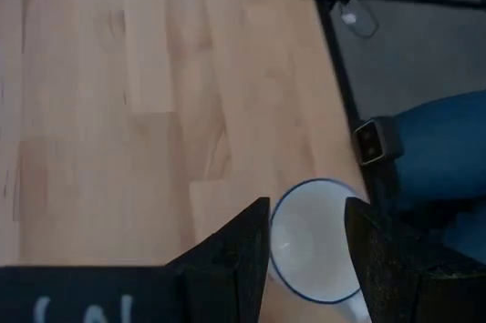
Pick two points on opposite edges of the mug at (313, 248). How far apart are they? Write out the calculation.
Real size ≈ 8.5 cm
Endpoints: (307, 180), (319, 303)
Size in pixels = √((319 − 307)² + (303 − 180)²) = 124 px
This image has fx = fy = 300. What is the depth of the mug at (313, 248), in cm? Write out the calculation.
Distance from the camera = focal length × real size ÷ size in pixels = 300 × 8.5 ÷ 124 = 20.6 cm
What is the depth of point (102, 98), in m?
0.295
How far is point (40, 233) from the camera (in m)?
0.249
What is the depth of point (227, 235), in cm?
7.5
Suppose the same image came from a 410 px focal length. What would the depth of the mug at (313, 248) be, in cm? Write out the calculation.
Distance from the camera = focal length × real size ÷ size in pixels = 410 × 8.5 ÷ 124 = 28.1 cm
